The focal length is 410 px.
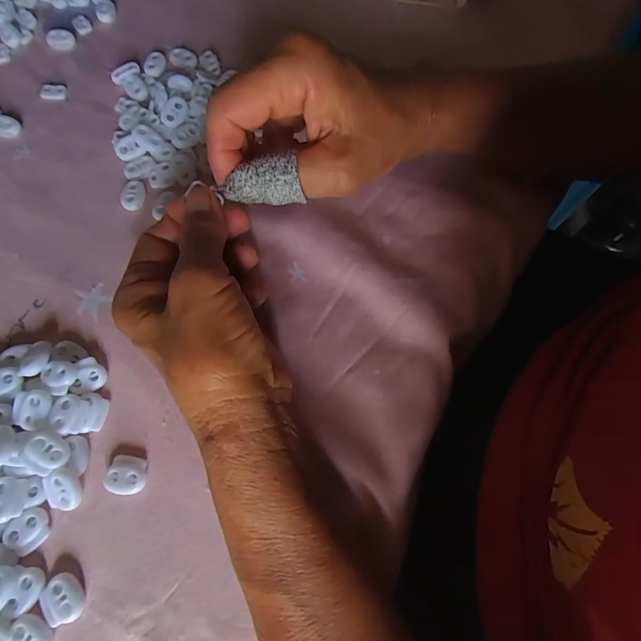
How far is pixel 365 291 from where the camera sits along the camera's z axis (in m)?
0.252

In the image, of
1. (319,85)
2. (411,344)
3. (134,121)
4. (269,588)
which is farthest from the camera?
(134,121)

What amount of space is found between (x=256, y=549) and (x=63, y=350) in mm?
167

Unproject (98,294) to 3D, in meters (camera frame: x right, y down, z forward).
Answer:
(-0.140, -0.016, 0.258)

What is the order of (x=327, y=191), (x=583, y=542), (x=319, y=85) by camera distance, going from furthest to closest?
(x=327, y=191) > (x=319, y=85) > (x=583, y=542)

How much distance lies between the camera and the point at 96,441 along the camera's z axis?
230 mm

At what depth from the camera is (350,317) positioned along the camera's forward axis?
25.1 cm

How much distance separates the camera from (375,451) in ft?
0.730

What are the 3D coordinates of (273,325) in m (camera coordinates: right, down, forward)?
(-0.029, 0.003, 0.248)

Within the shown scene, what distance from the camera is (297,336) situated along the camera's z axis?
24.6 cm

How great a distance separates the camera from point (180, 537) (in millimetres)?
213

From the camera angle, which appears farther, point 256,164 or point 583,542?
point 256,164

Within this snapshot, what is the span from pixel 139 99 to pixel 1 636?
0.335 m

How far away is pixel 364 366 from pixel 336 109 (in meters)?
0.137

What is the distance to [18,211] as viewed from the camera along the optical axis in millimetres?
279

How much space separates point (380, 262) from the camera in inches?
10.14

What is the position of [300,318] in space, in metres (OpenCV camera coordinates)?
(-0.012, -0.001, 0.251)

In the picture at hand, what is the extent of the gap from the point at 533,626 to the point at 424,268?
0.608 feet

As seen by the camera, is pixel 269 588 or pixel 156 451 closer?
pixel 269 588

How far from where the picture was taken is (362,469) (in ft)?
0.716

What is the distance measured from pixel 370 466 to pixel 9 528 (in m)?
0.190

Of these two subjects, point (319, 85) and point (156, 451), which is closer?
point (319, 85)

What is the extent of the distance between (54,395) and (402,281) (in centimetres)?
21.0
